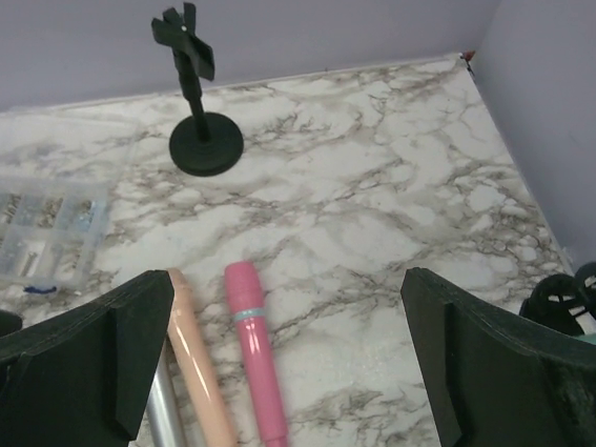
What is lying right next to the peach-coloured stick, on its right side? A pink stick
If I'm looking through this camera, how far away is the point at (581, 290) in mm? 201 mm
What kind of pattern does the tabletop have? White marble with grey-brown veins
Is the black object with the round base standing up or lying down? It is standing upright on its round base.
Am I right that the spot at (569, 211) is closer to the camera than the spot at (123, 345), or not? no
